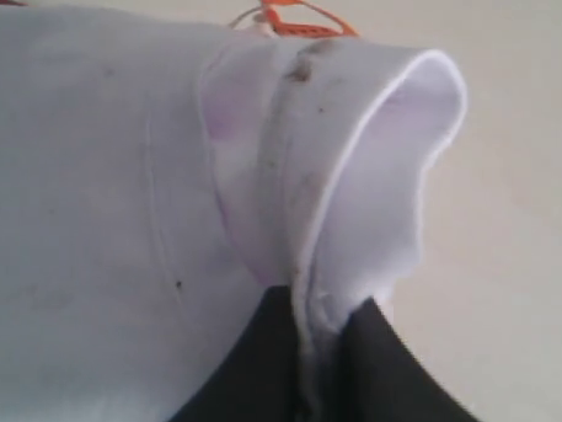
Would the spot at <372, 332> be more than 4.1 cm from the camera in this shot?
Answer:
yep
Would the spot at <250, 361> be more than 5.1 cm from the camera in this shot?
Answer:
yep
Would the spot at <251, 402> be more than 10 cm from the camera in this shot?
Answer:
nope
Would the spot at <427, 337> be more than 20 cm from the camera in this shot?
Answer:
yep
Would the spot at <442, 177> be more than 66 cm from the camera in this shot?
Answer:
nope
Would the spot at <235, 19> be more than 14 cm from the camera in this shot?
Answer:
yep
